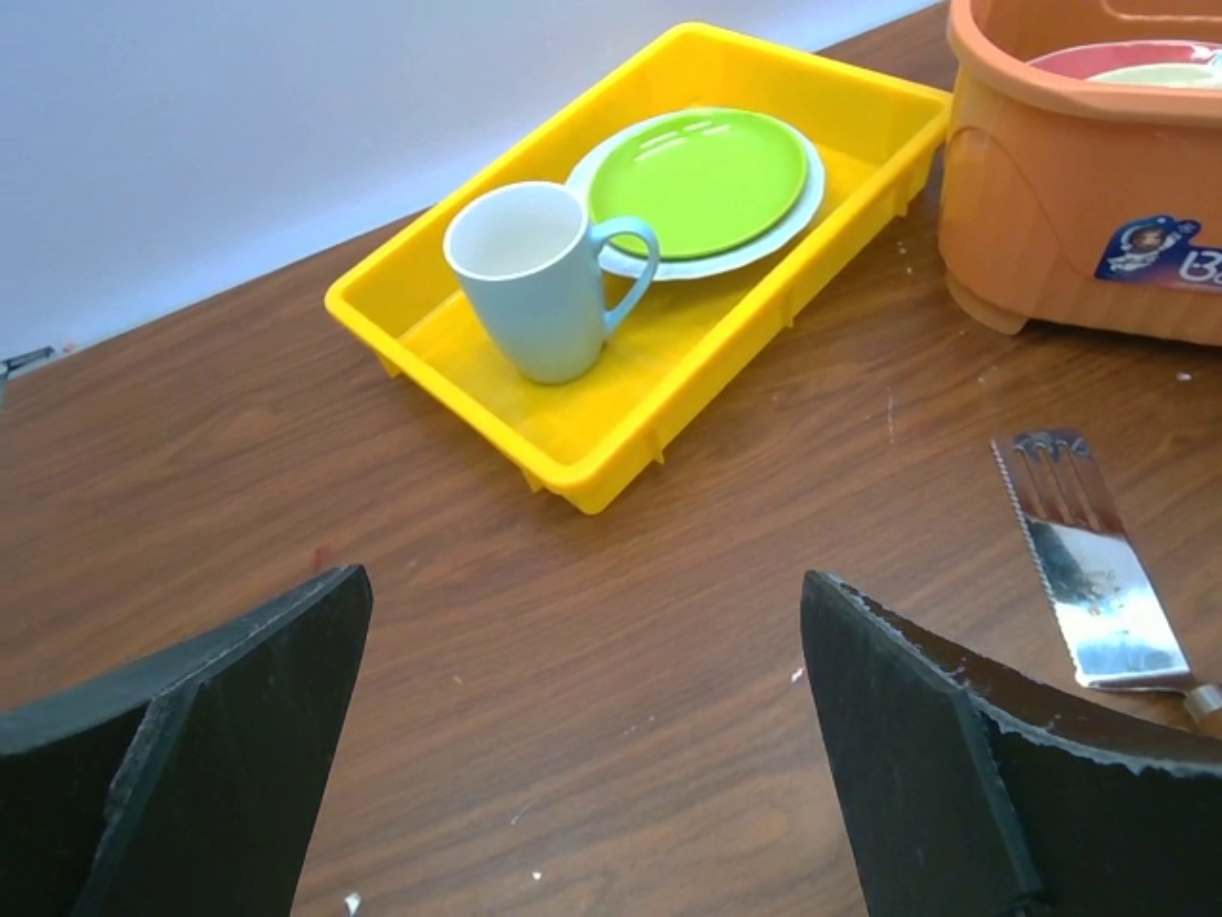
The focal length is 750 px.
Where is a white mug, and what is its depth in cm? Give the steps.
Pixel: (524, 247)
Opposite edges: (461, 211), (619, 323)
Apparent span = √((619 − 461)² + (323 − 211)²) = 194 px
Actual span ≈ 11.4 cm
Distance = focal length × actual span ÷ apparent span = 750 × 11.4 ÷ 194 = 44.1 cm
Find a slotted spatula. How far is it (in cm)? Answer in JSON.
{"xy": [1114, 621], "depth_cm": 34.4}
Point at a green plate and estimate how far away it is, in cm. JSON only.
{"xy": [707, 176], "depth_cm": 51.2}
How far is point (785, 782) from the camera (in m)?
0.333
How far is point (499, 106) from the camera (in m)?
0.615
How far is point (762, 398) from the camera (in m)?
0.450
